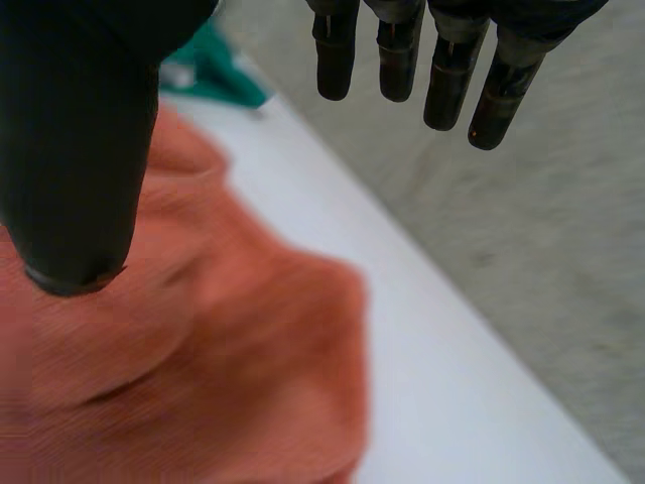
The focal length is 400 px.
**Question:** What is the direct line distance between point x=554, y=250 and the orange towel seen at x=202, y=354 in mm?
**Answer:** roughly 542 mm

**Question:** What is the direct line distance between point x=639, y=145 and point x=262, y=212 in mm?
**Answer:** roughly 507 mm

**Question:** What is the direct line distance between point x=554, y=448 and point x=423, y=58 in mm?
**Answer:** roughly 608 mm

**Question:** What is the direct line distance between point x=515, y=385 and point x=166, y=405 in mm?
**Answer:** roughly 505 mm

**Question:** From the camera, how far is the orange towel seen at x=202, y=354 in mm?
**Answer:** roughly 285 mm

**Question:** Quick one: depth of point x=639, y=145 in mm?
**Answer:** roughly 526 mm

